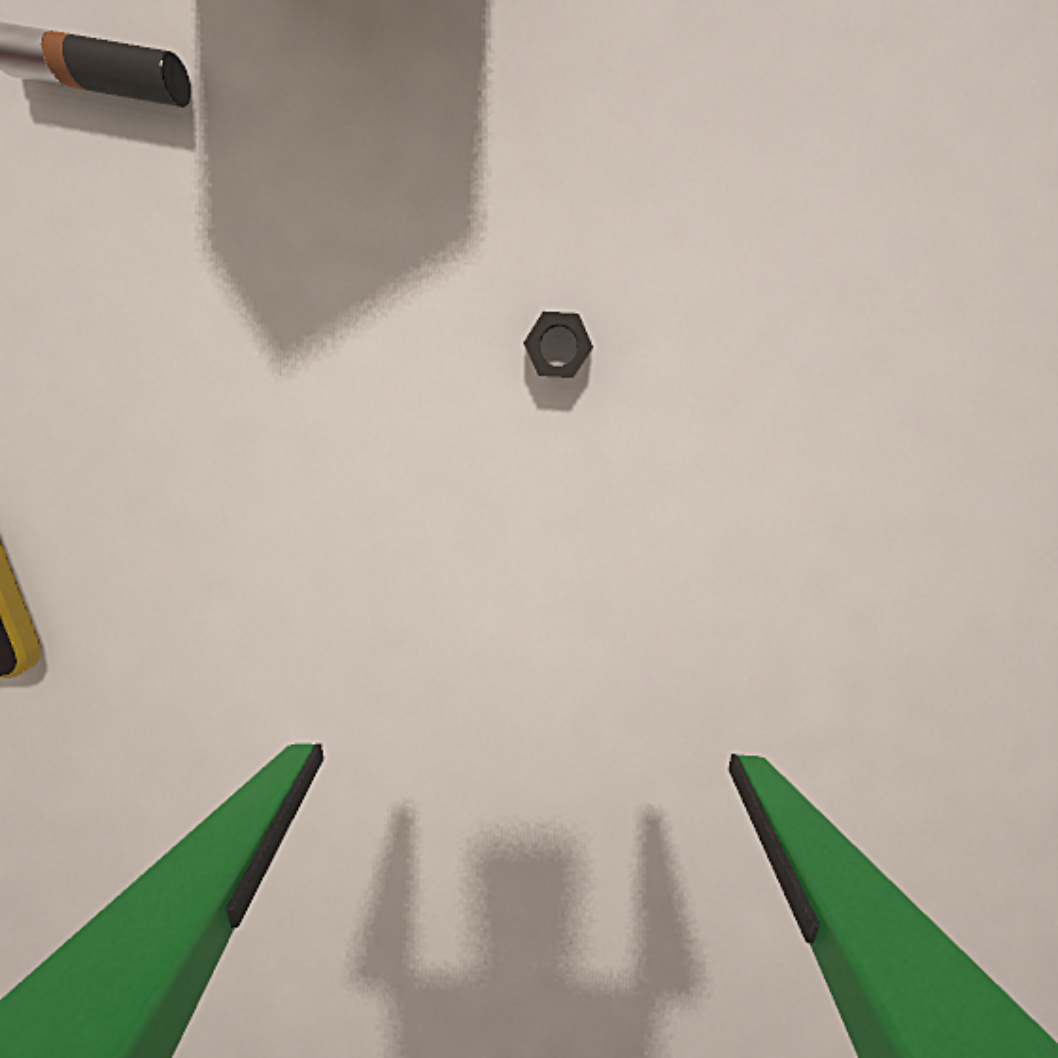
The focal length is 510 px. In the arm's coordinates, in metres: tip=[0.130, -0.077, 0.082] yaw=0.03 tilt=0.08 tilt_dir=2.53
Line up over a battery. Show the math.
Battery: at (93, 65)
Where the gripper would land: (542, 604)
Gap right in the image ≈ -0.110 m
Gap up in the image ≈ 0.138 m
Image right, in the arm's axes = (cos(yaw), sin(yaw)) = (cos(0.03), sin(0.03)) = (1.000, 0.030)
Image up, in the arm's axes = (-sin(yaw), cos(yaw)) = (-0.030, 1.000)
Move = gap right * image right + gap up * image up = -0.110 * (1.000, 0.030) + 0.138 * (-0.030, 1.000) = (-0.114, 0.135) m
Goal = tip + move = (0.130, -0.077) + (-0.114, 0.135) = (0.016, 0.058) m
Length of the move = sqrt((-0.114)^2 + 0.135^2) = 0.177 m
Already lined up (within 0.02 m)? 0.177 >= 0.02, so no
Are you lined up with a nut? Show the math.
Nut: at (537, 333)
Where the gripper would land: (542, 604)
Gap right in the image ≈ -0.004 m
Gap up in the image ≈ 0.081 m
Image right, in the arm's axes = (cos(yaw), sin(yaw)) = (cos(0.03), sin(0.03)) = (1.000, 0.030)
Image up, in the arm's axes = (-sin(yaw), cos(yaw)) = (-0.030, 1.000)
Move = gap right * image right + gap up * image up = -0.004 * (1.000, 0.030) + 0.081 * (-0.030, 1.000) = (-0.006, 0.081) m
Goal = tip + move = (0.130, -0.077) + (-0.006, 0.081) = (0.124, 0.004) m
Length of the move = sqrt((-0.006)^2 + 0.081^2) = 0.081 m
Lined up (within 0.02 m)? 0.081 >= 0.02, so no
